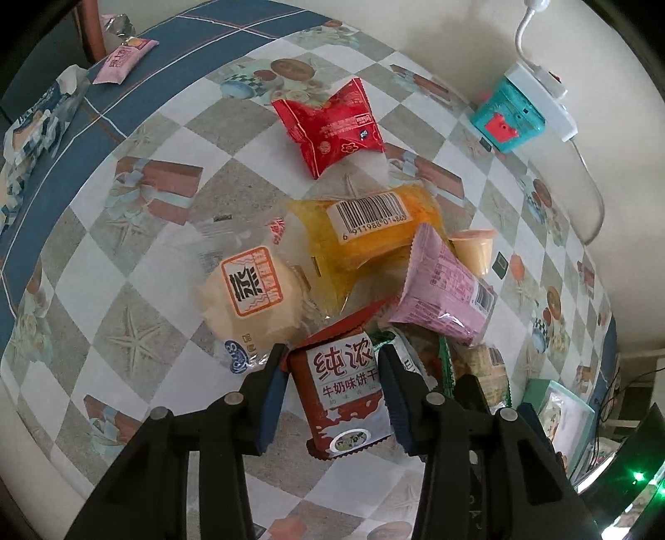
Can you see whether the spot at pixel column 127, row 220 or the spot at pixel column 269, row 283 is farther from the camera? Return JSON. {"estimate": "spot at pixel column 127, row 220"}
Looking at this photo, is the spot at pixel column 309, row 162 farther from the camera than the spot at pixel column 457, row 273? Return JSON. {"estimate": true}
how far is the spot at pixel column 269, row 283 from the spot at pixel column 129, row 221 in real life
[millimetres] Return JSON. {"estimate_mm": 133}
